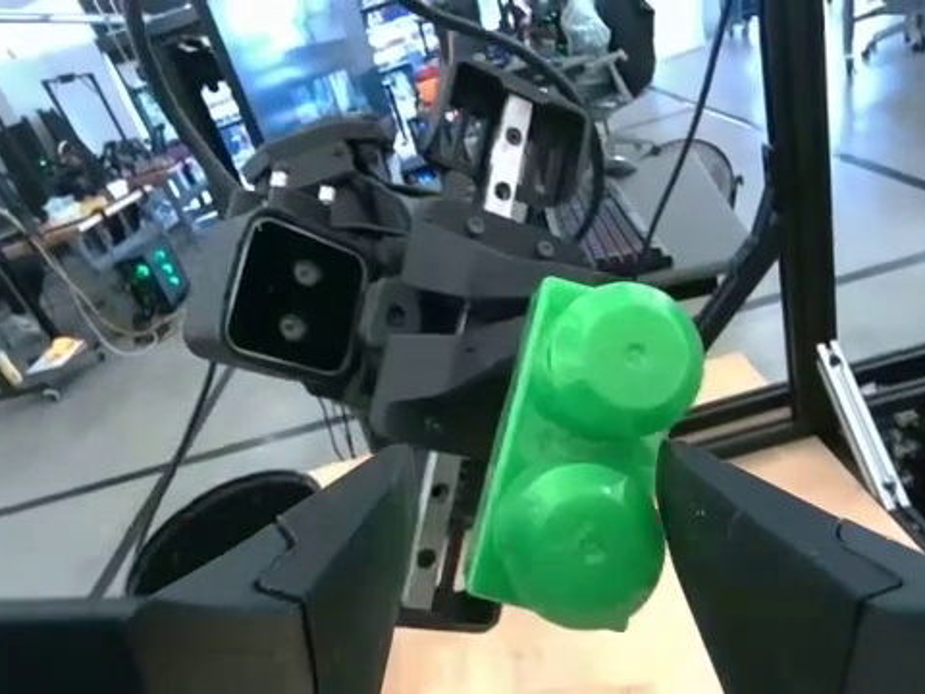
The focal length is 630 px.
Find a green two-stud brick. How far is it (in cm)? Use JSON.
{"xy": [586, 453], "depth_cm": 10.9}
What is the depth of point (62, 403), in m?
3.59
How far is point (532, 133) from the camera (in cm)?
22.1
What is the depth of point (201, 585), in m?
0.06
